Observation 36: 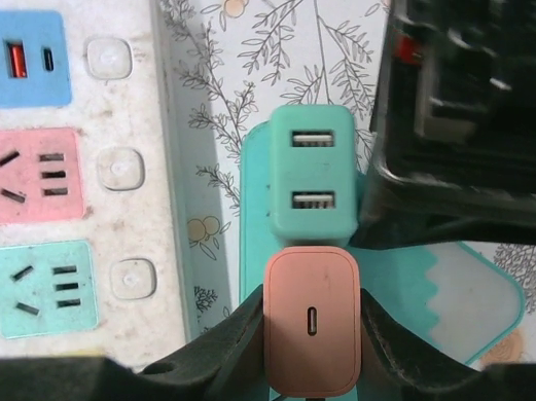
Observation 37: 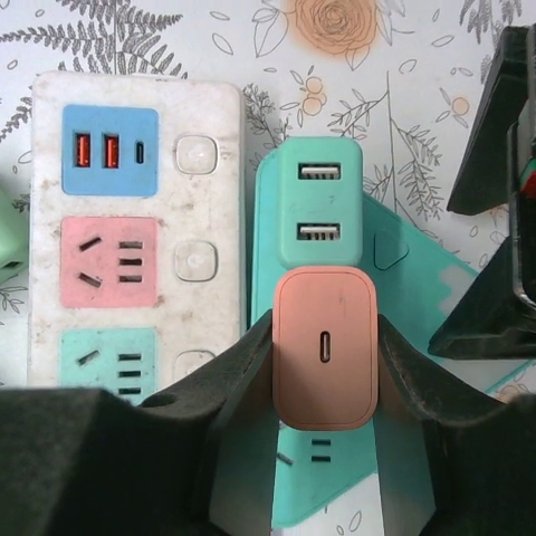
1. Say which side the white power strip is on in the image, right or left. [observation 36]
left
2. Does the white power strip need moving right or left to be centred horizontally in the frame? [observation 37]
right
